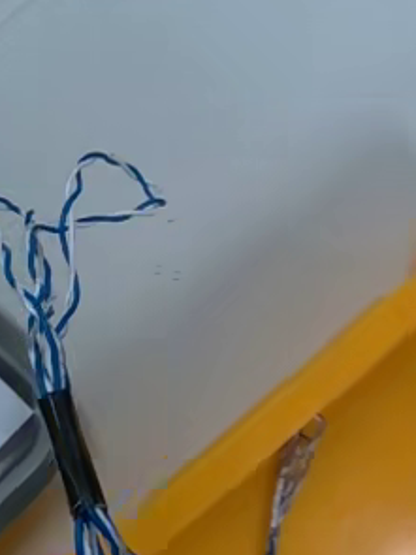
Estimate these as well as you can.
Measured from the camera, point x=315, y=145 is 36.4 centimeters away.
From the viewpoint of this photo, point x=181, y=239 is 34.6 centimeters away.
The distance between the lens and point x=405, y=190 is 37.0 centimeters.
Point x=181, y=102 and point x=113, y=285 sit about 9.1 centimeters from each other.
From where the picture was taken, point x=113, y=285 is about 33.8 centimeters away.
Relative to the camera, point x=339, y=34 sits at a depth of 37.1 centimeters.
